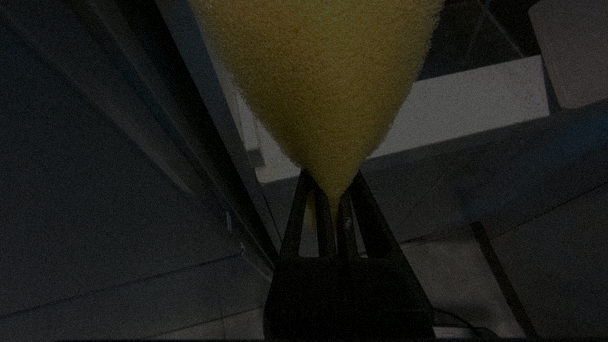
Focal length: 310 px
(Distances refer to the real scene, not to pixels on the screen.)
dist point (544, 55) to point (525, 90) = 0.080 m
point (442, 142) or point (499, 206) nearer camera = Point (442, 142)
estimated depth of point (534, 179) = 0.699 m
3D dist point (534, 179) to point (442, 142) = 0.466 m
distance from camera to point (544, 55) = 0.447 m
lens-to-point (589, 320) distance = 0.743 m
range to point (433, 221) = 0.836 m
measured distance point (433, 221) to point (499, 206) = 0.223 m
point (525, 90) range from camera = 0.419 m
